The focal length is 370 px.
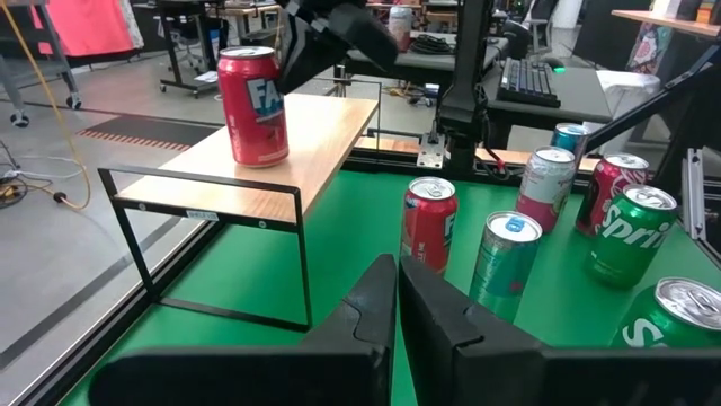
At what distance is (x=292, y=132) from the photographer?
1.687 feet

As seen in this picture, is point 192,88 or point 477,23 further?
point 192,88

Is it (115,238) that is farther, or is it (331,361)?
(115,238)

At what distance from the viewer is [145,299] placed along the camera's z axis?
0.429 metres

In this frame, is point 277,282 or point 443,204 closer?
point 443,204

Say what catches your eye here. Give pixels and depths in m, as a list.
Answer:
- red canned beverage (252, 104): 0.371 m
- shelf (321, 135): 0.504 m

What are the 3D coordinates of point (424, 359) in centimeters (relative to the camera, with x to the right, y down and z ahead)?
(1.3, 3.2, 7.7)

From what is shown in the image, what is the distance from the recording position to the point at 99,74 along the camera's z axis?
4.858 metres

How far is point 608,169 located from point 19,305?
2.132 meters

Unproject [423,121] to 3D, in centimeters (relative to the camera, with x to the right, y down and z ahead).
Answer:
(57.4, -82.4, 353.4)

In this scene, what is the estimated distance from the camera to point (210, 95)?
4.200 meters

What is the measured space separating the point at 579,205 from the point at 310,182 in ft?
1.664

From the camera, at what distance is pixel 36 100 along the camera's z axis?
12.649ft

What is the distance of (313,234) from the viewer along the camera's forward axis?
0.566 meters

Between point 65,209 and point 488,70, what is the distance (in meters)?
2.440

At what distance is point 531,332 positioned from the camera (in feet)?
1.347

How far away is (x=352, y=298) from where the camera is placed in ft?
0.251

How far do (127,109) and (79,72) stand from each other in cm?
202.7
